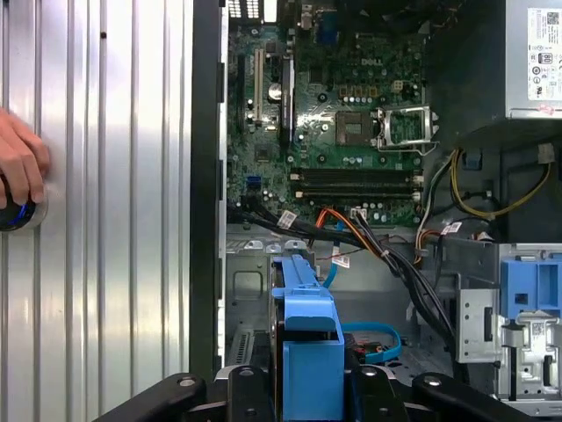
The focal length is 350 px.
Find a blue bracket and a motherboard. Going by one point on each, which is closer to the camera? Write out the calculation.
Blue bracket: pixel (313, 362), depth ≈ 12.3 cm
Motherboard: pixel (309, 88), depth ≈ 42.9 cm
Depths: 12.3 < 42.9
Closer to the camera: blue bracket
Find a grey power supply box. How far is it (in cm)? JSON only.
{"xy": [494, 70], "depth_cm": 30.4}
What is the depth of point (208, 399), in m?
0.110
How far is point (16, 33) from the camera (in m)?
0.438
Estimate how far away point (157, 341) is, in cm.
43.6
